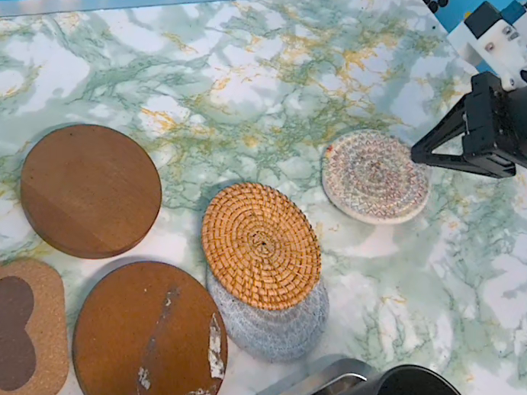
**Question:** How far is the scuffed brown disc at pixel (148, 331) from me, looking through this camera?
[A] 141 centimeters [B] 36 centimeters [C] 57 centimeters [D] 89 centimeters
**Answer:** B

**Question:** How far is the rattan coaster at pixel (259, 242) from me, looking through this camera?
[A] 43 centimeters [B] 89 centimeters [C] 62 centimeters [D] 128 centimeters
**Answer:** A

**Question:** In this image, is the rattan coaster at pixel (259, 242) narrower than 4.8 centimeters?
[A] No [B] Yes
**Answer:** A

